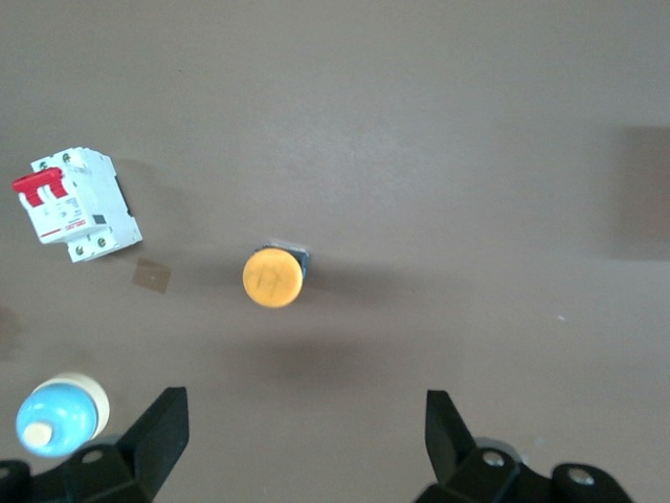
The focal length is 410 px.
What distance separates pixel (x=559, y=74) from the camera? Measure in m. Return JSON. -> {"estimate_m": 0.33}
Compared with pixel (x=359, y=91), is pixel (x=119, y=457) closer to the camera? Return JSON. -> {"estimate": true}
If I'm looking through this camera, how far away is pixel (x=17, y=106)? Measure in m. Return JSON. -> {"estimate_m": 0.33}
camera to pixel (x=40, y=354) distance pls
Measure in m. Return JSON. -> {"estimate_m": 0.35}
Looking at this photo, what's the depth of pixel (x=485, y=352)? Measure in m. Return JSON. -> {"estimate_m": 0.35}
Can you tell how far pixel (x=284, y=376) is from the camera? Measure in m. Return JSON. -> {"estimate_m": 0.35}
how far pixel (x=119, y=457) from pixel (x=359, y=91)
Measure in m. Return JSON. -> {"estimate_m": 0.30}
